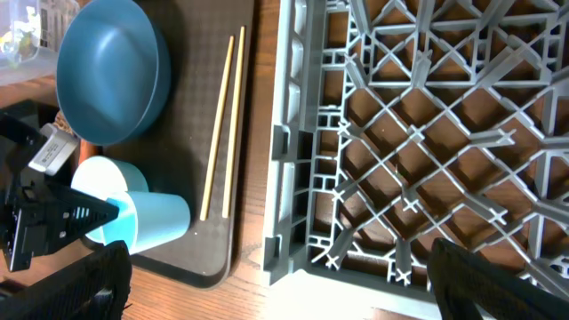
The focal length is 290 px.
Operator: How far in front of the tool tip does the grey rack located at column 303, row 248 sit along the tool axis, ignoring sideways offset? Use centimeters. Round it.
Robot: 17 centimeters.
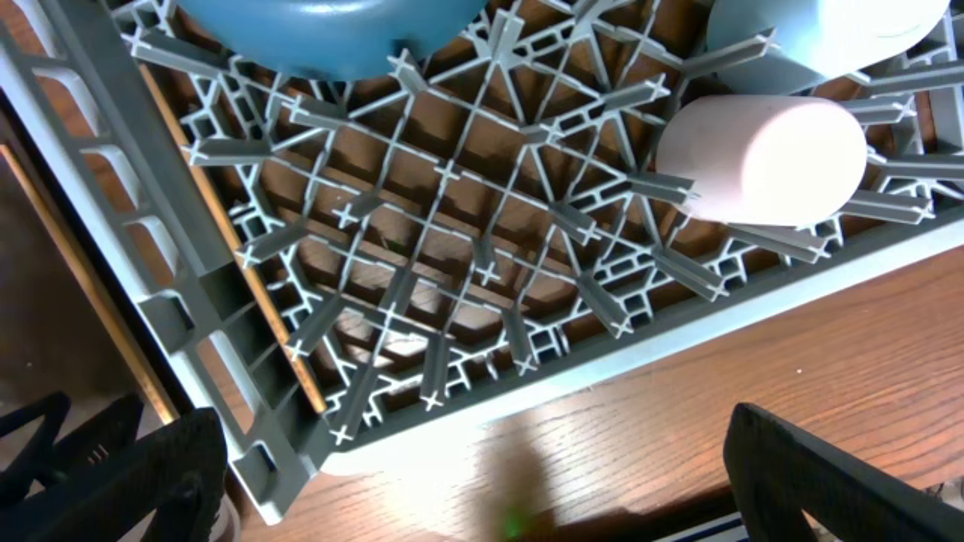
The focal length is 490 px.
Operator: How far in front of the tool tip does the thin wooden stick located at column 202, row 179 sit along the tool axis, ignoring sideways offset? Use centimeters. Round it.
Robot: 22 centimeters.
